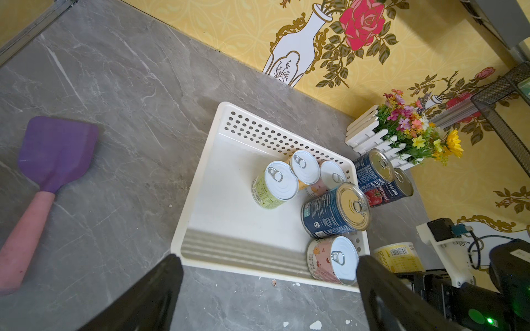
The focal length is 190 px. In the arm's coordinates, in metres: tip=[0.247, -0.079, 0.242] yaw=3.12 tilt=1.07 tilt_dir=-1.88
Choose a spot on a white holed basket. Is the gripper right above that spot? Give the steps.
White holed basket: at (230, 236)
Spot straight below the gripper: (193, 273)
Error right in the picture ~ 0.053 m
Error up in the picture ~ 0.054 m
Picture right, in the arm's axes = (cos(yaw), sin(yaw)) = (cos(3.12), sin(3.12)) = (-1.000, 0.022)
Picture up, in the arm's axes = (-sin(yaw), cos(yaw)) = (-0.022, -1.000)
Move = error right * picture right + error up * picture up = 0.053 * (-1.000, 0.022) + 0.054 * (-0.022, -1.000) = (-0.054, -0.053) m
Goal = tip + move = (0.247, -0.079) + (-0.054, -0.053) = (0.193, -0.132) m
Length of the move = sqrt((-0.054)**2 + (-0.053)**2) = 0.076 m
Lined up (within 0.02 m)? 0.076 >= 0.02, so no
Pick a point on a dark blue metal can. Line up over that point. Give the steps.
Dark blue metal can: at (374, 169)
Spot straight below the gripper: (193, 273)
Error right in the picture ~ 0.353 m
Error up in the picture ~ 0.199 m
Picture right, in the arm's axes = (cos(yaw), sin(yaw)) = (cos(3.12), sin(3.12)) = (-1.000, 0.022)
Picture up, in the arm's axes = (-sin(yaw), cos(yaw)) = (-0.022, -1.000)
Move = error right * picture right + error up * picture up = 0.353 * (-1.000, 0.022) + 0.199 * (-0.022, -1.000) = (-0.357, -0.191) m
Goal = tip + move = (0.247, -0.079) + (-0.357, -0.191) = (-0.110, -0.270) m
Length of the move = sqrt((-0.357)**2 + (-0.191)**2) = 0.405 m
Lined up to begin with (within 0.02 m)? 0.405 >= 0.02, so no
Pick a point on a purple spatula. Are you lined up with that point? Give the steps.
Purple spatula: at (59, 141)
Spot straight below the gripper: (193, 273)
Error right in the picture ~ -0.214 m
Error up in the picture ~ 0.151 m
Picture right, in the arm's axes = (cos(yaw), sin(yaw)) = (cos(3.12), sin(3.12)) = (-1.000, 0.022)
Picture up, in the arm's axes = (-sin(yaw), cos(yaw)) = (-0.022, -1.000)
Move = error right * picture right + error up * picture up = -0.214 * (-1.000, 0.022) + 0.151 * (-0.022, -1.000) = (0.211, -0.156) m
Goal = tip + move = (0.247, -0.079) + (0.211, -0.156) = (0.458, -0.235) m
Length of the move = sqrt(0.211**2 + (-0.156)**2) = 0.262 m
Lined up (within 0.02 m)? 0.262 >= 0.02, so no
